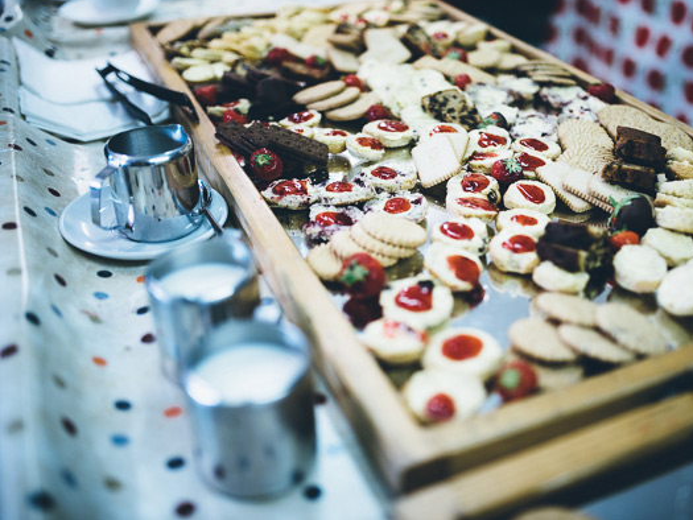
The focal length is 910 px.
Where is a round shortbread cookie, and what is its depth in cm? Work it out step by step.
Location: (463, 353)
Edge pixels: (427, 349), (502, 355)
Size in pixels = sqrt((502 - 427)^2 + (355 - 349)^2) = 75 px
True size: about 5.0 cm
Depth = focal length * true size / size in pixels = 910 * 5.0 / 75 = 60.7 cm
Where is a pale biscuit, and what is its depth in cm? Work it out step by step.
Location: (593, 345)
Edge pixels: (557, 329), (631, 360)
Size in pixels = sqrt((631 - 557)^2 + (360 - 329)^2) = 80 px
True size: about 5.4 cm
Depth = focal length * true size / size in pixels = 910 * 5.4 / 80 = 61.4 cm
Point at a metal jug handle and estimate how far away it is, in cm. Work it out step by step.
Location: (98, 197)
Edge pixels: (98, 226), (102, 169)
Size in pixels = sqrt((102 - 98)^2 + (226 - 169)^2) = 57 px
True size: about 4.2 cm
Depth = focal length * true size / size in pixels = 910 * 4.2 / 57 = 67.1 cm
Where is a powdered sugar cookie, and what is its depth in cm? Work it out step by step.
Location: (444, 395)
Edge pixels: (403, 393), (485, 396)
Size in pixels = sqrt((485 - 403)^2 + (396 - 393)^2) = 82 px
True size: about 5.1 cm
Depth = focal length * true size / size in pixels = 910 * 5.1 / 82 = 56.6 cm
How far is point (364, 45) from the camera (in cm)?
111.2
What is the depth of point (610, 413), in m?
0.567
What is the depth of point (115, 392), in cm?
59.4
